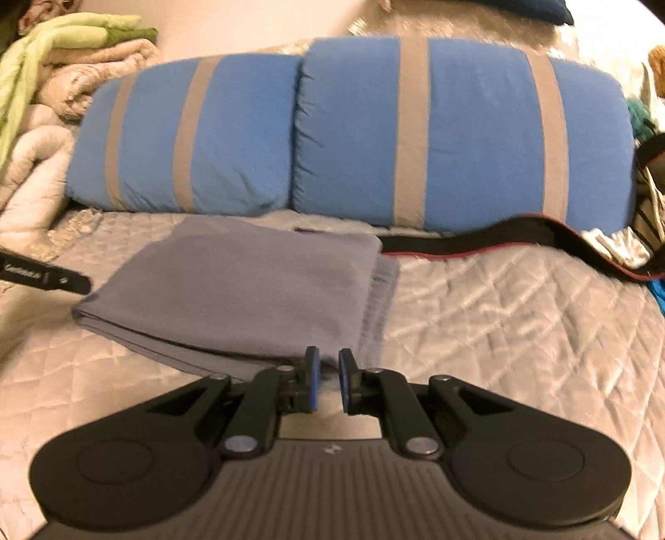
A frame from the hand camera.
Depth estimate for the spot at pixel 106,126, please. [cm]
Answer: 47.9cm
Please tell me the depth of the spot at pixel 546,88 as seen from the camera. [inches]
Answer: 12.1in
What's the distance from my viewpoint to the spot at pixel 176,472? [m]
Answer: 0.044m
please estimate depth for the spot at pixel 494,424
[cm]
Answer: 5.8cm
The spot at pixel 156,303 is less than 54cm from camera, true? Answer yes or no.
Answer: Yes
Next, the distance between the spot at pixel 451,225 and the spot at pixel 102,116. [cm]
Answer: 74.7cm
